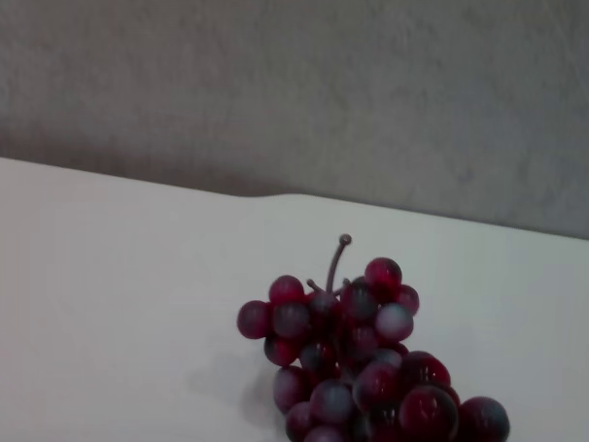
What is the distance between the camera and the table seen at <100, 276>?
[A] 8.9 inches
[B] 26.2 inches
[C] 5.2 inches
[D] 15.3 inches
D

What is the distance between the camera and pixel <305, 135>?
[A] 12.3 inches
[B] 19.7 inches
B

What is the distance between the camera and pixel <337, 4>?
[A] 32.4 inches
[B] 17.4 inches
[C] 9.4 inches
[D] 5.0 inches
B

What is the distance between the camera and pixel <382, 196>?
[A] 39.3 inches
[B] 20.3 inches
B

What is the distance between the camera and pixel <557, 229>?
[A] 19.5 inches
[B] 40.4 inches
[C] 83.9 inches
A

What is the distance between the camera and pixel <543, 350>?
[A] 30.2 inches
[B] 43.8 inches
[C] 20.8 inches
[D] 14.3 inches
D

